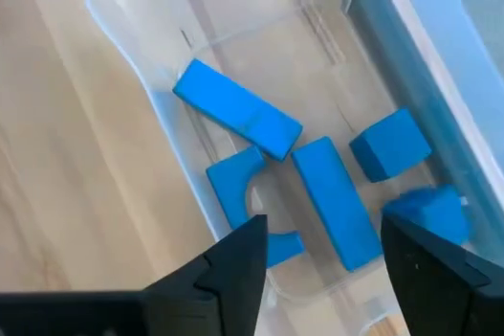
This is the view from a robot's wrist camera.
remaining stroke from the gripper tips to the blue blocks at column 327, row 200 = 0.066 m
